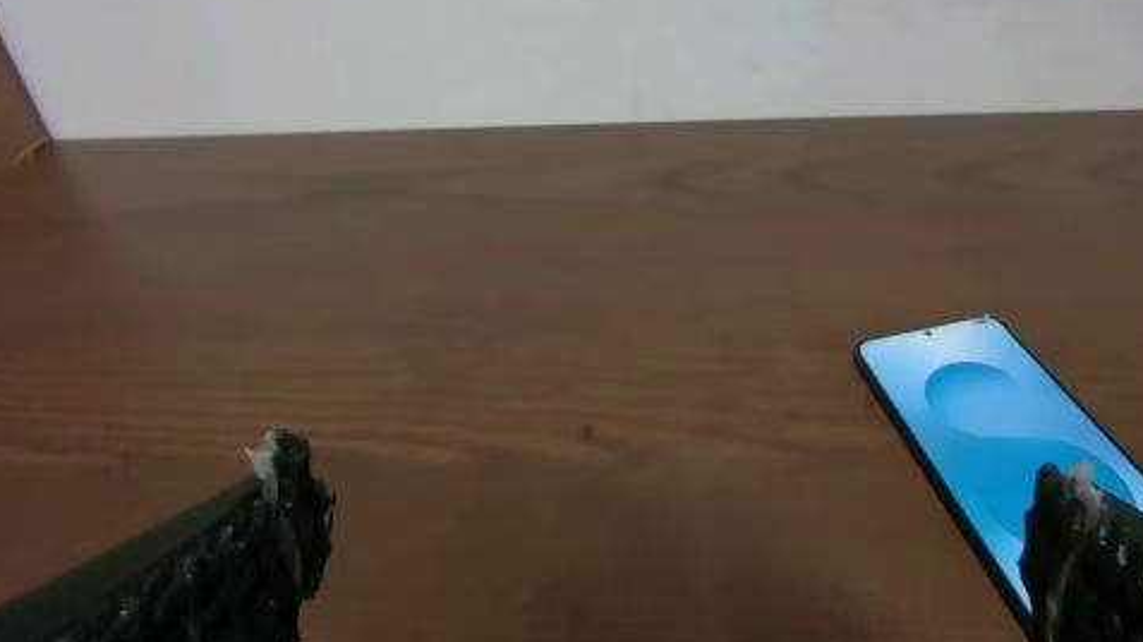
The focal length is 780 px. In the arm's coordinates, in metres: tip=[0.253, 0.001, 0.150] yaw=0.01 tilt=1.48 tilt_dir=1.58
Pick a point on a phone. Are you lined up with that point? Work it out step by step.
Phone: pixel (988, 418)
Where the gripper would land if lowered straight down: below the picture
Gap right in the picture ~ 0.119 m
Gap up in the picture ~ 0.173 m
Picture right, in the arm's axes = (cos(yaw), sin(yaw)) = (cos(0.01), sin(0.01)) = (1.000, 0.010)
Picture up, in the arm's axes = (-sin(yaw), cos(yaw)) = (-0.010, 1.000)
Move = gap right * picture right + gap up * picture up = 0.119 * (1.000, 0.010) + 0.173 * (-0.010, 1.000) = (0.117, 0.174) m
Target = tip + move = (0.253, 0.001) + (0.117, 0.174) = (0.370, 0.175) m
Distance to move = sqrt(0.117**2 + 0.174**2) = 0.210 m
Lined up (within 0.02 m)? 0.210 >= 0.02, so no
